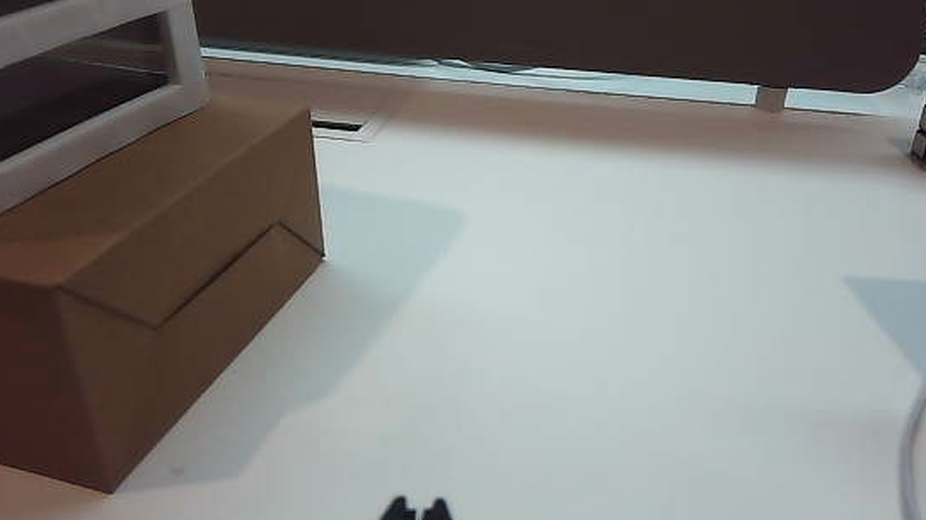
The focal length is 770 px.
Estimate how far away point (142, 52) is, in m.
0.35
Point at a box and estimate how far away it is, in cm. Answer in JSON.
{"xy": [128, 292], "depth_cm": 27.4}
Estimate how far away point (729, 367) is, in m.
0.36
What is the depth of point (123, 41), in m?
0.34
